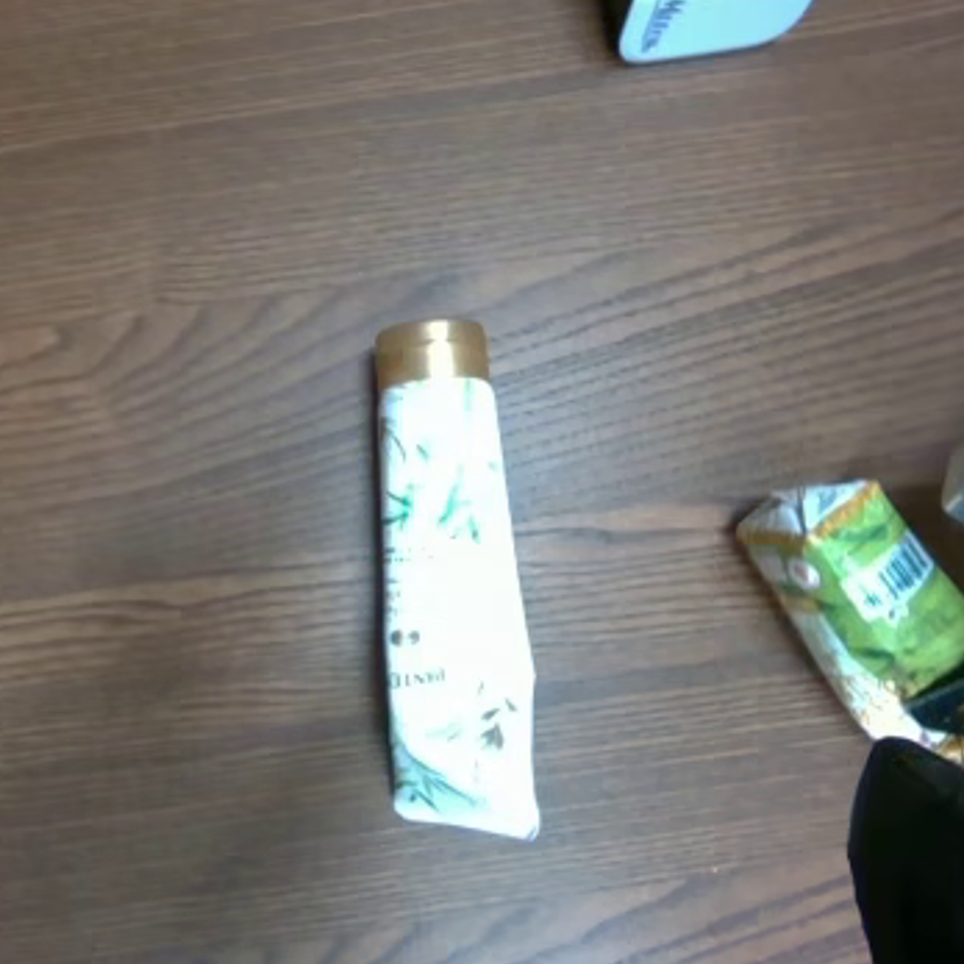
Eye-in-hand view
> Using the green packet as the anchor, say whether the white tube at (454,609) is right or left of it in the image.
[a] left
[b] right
a
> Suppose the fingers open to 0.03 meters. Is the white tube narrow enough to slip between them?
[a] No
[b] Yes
a
